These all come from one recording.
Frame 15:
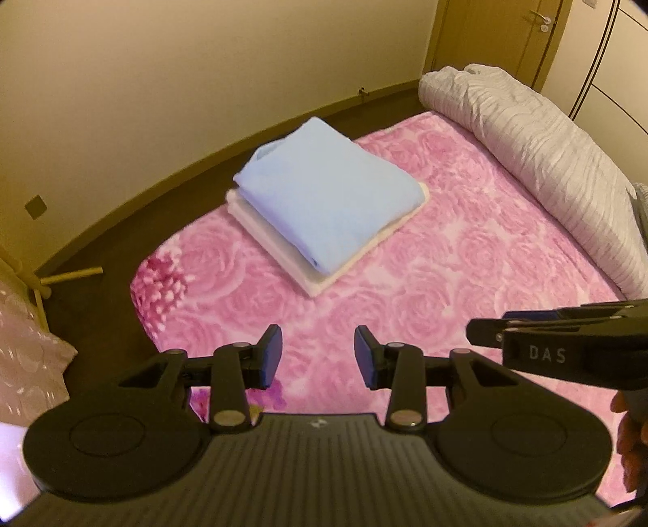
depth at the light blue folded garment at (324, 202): 439 millimetres
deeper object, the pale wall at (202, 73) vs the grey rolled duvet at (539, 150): the pale wall
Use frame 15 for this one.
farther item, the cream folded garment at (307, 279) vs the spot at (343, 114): the spot at (343, 114)
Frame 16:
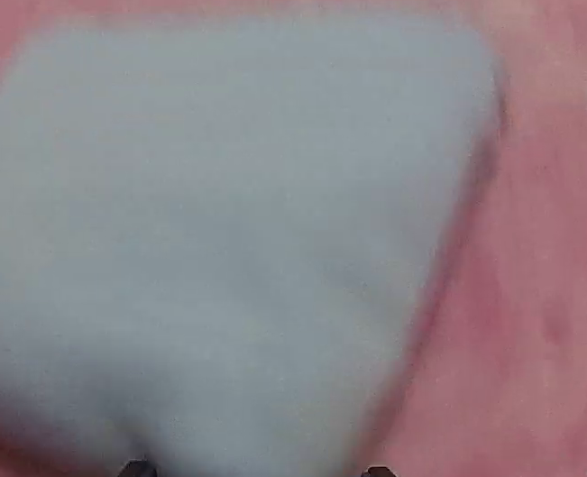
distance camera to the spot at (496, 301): 197 millimetres
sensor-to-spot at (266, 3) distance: 434 millimetres
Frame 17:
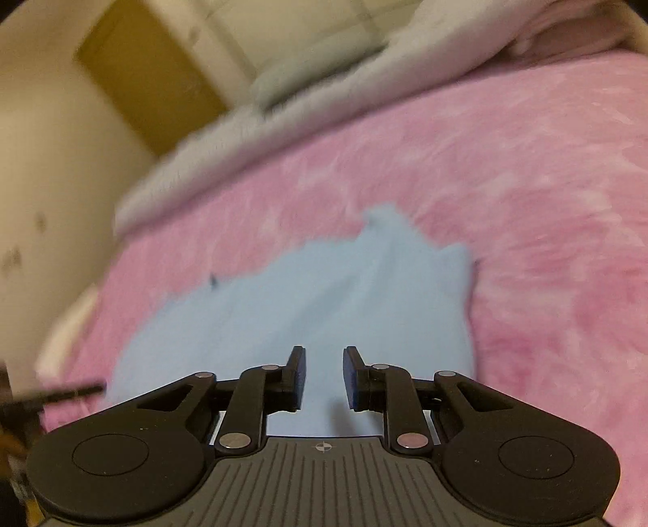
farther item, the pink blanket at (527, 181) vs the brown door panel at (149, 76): the brown door panel
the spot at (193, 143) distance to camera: 1092 millimetres
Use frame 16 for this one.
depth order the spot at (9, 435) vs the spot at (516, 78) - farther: the spot at (516, 78)
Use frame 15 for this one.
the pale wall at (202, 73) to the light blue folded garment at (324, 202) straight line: 953 millimetres
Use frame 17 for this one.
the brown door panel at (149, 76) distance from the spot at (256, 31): 917 millimetres
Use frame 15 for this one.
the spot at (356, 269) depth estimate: 489 millimetres
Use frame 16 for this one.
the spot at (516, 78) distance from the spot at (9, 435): 272 millimetres
